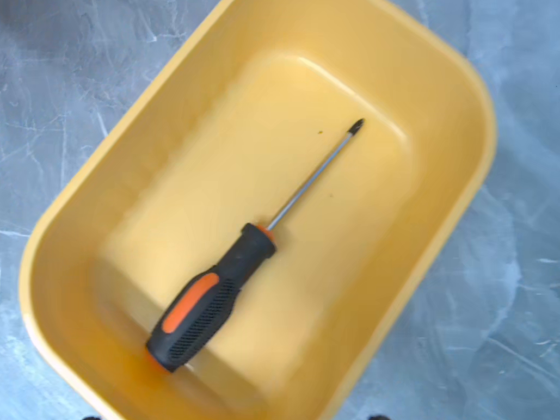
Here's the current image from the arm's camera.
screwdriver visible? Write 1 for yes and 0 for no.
1

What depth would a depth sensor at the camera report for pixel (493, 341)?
24.5 centimeters

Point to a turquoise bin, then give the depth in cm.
I can't spot any turquoise bin.

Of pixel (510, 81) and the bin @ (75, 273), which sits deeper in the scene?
pixel (510, 81)

